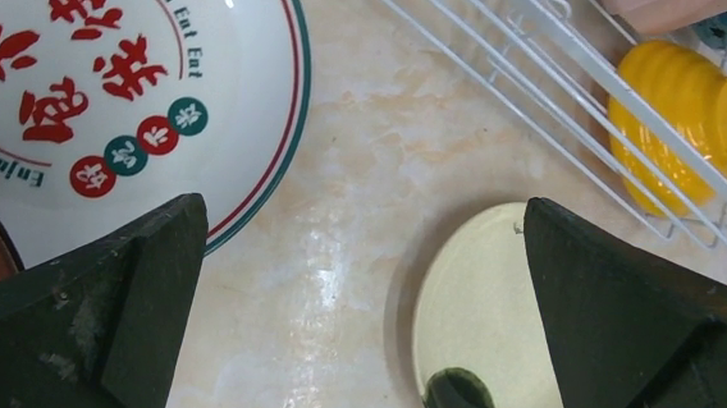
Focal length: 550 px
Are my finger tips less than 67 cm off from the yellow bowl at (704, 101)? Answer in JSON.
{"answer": true}

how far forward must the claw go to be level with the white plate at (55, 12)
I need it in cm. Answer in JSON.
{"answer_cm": 11.6}

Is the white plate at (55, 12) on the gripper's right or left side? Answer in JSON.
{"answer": "left"}

